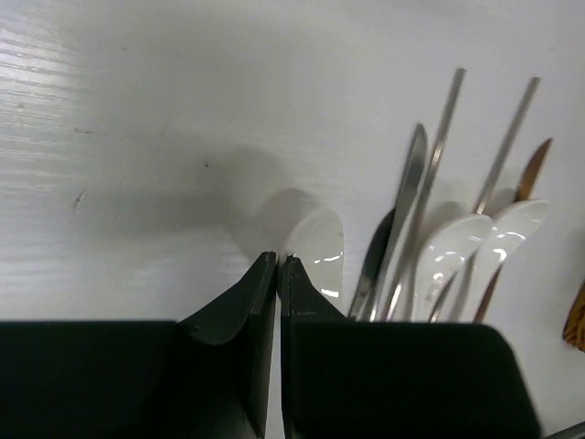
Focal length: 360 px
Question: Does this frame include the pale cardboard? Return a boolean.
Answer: false

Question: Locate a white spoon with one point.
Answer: [322, 247]

